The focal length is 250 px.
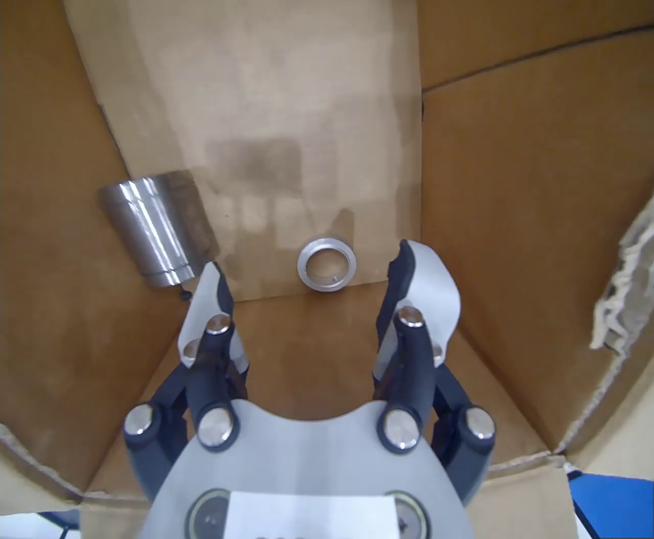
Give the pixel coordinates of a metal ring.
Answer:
(327, 265)

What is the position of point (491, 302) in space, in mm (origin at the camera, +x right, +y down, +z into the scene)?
(92, 21, 124)

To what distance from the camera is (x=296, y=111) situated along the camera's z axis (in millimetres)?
163

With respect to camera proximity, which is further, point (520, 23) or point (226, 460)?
point (520, 23)

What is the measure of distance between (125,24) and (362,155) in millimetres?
173

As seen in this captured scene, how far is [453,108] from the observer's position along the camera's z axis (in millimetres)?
128

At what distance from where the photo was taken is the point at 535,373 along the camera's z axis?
100mm

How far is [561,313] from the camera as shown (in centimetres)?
8.4

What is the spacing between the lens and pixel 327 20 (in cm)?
14.0

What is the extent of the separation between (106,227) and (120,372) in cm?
9.1

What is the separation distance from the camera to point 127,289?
16.1 centimetres

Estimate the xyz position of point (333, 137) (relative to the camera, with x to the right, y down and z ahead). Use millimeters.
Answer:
(11, -89, 171)

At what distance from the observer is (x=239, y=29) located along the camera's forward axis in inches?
5.53

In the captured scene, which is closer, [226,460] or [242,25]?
[226,460]

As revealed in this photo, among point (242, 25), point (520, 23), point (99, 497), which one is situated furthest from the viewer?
point (242, 25)

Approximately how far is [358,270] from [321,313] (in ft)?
0.169

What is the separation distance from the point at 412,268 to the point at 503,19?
0.340 ft

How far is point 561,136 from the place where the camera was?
73 mm
